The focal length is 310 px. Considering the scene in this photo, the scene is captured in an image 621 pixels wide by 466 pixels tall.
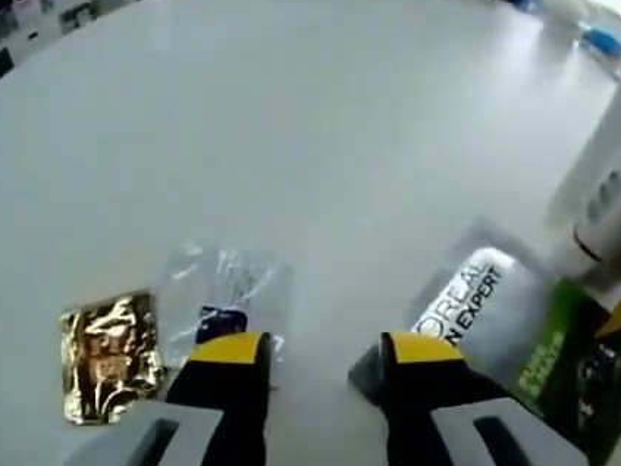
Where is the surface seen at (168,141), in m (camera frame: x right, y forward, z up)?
(-0.106, 0.206, 0.065)

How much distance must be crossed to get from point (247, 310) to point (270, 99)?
172 millimetres

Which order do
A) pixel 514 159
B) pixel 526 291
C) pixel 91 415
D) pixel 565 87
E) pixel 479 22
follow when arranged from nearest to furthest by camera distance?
1. pixel 91 415
2. pixel 526 291
3. pixel 514 159
4. pixel 565 87
5. pixel 479 22

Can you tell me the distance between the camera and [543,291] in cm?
13.2

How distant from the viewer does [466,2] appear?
0.516 metres

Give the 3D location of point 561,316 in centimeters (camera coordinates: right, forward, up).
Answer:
(13.4, 12.3, -5.0)

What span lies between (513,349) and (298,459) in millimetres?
106

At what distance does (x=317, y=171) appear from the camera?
185 mm

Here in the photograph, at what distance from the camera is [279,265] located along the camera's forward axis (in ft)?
0.491

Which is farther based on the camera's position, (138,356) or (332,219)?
(332,219)

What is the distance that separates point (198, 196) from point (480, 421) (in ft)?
0.566

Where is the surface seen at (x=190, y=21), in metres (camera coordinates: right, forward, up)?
(-0.197, 0.387, 0.333)

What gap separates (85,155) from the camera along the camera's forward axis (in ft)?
0.664

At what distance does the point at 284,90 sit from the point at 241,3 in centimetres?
35.7

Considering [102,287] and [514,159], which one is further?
[514,159]

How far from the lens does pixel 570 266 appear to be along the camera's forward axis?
14.0 cm

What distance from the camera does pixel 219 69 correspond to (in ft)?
0.884

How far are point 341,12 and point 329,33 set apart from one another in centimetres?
10.6

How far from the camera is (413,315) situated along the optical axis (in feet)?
0.437

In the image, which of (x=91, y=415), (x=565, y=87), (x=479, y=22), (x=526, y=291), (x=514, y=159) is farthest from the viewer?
(x=479, y=22)

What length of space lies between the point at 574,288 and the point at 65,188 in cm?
35.0

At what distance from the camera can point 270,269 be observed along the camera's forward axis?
5.86 inches
